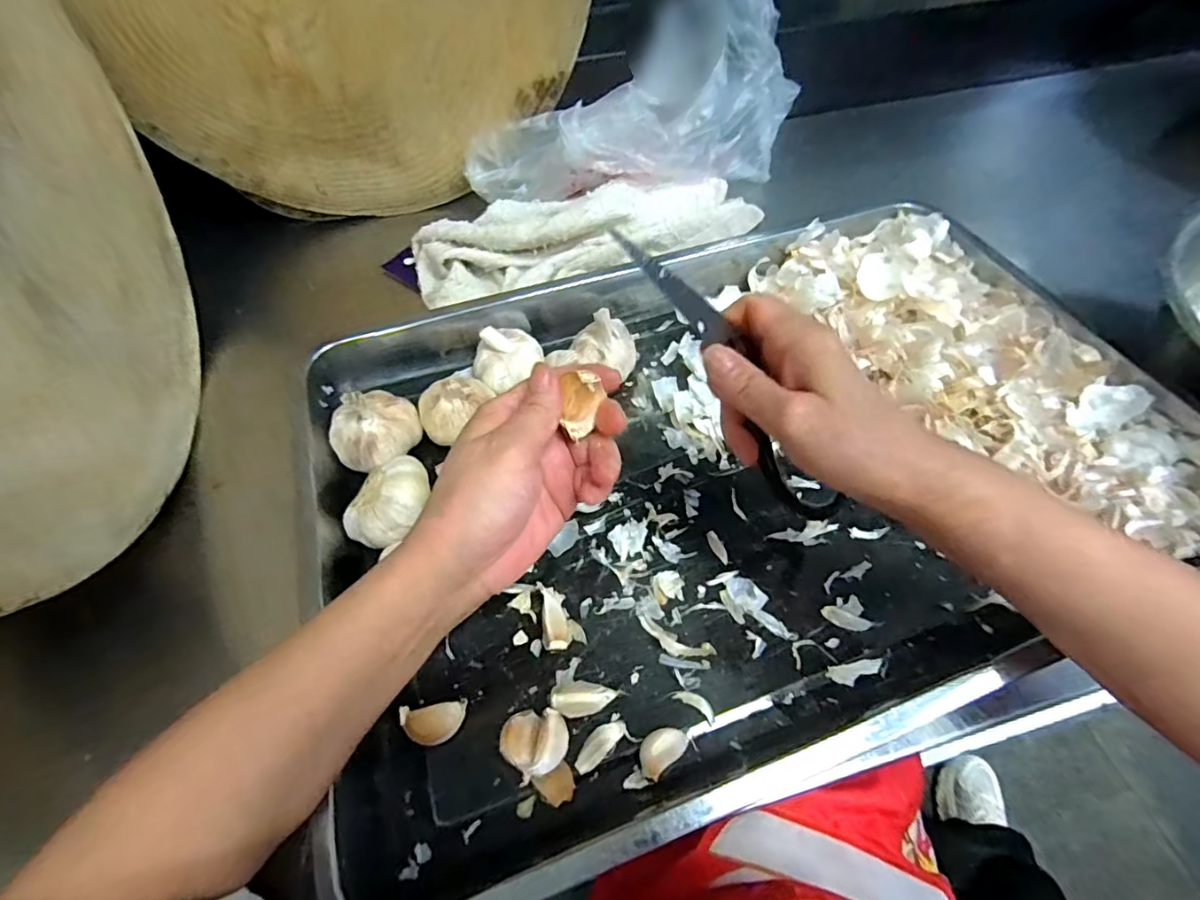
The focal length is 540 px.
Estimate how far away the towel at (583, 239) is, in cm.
52.9
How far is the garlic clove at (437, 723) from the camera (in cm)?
31.0
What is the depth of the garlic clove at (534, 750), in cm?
30.1
